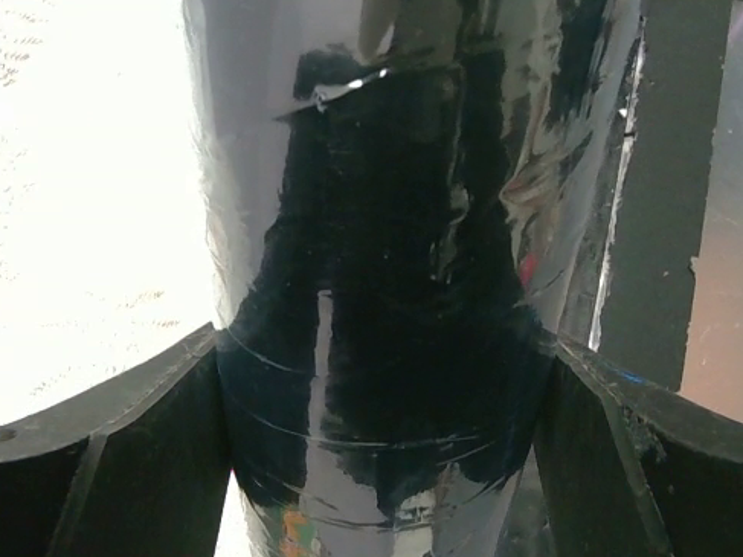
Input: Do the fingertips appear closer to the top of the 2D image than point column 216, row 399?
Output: yes
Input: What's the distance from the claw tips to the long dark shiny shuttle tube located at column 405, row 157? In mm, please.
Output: around 79mm
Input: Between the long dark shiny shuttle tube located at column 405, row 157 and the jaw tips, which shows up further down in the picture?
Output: the jaw tips
